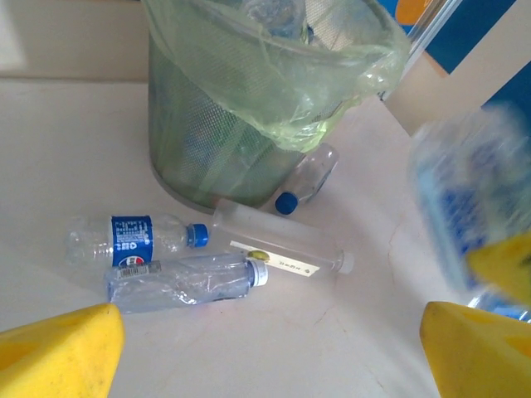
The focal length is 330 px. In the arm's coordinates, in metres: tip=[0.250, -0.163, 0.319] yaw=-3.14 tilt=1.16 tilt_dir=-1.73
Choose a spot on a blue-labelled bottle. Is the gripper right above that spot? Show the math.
Blue-labelled bottle: at (124, 242)
Spot straight below the gripper: below the image
Error right in the image ~ -0.077 m
Error up in the image ~ 0.152 m
Image right, in the arm's axes = (cos(yaw), sin(yaw)) = (cos(-3.14), sin(-3.14)) = (-1.000, -0.002)
Image up, in the arm's axes = (-sin(yaw), cos(yaw)) = (0.002, -1.000)
Move = error right * image right + error up * image up = -0.077 * (-1.000, -0.002) + 0.152 * (0.002, -1.000) = (0.077, -0.152) m
New position = tip + move = (0.250, -0.163) + (0.077, -0.152) = (0.327, -0.315) m
Length of the move = sqrt(0.077**2 + (-0.152)**2) = 0.170 m
Lined up (within 0.02 m)? 0.170 >= 0.02, so no
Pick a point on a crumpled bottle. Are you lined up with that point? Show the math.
Crumpled bottle: at (178, 283)
Spot straight below the gripper: below the image
Error right in the image ~ -0.013 m
Error up in the image ~ 0.118 m
Image right, in the arm's axes = (cos(yaw), sin(yaw)) = (cos(-3.14), sin(-3.14)) = (-1.000, -0.002)
Image up, in the arm's axes = (-sin(yaw), cos(yaw)) = (0.002, -1.000)
Move = error right * image right + error up * image up = -0.013 * (-1.000, -0.002) + 0.118 * (0.002, -1.000) = (0.013, -0.118) m
New position = tip + move = (0.250, -0.163) + (0.013, -0.118) = (0.263, -0.281) m
Length of the move = sqrt(0.013**2 + (-0.118)**2) = 0.119 m
Lined up (within 0.02 m)? 0.119 >= 0.02, so no
